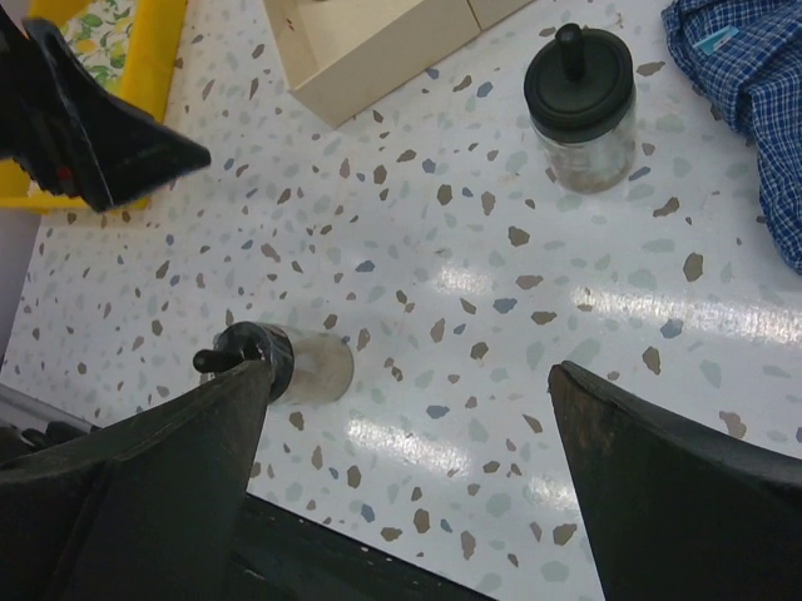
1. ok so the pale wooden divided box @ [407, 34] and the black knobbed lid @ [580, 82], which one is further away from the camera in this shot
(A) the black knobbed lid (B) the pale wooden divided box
(B)
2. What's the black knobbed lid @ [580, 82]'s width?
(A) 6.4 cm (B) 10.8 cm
(A)
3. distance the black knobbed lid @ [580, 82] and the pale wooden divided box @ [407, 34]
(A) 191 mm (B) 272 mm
(A)
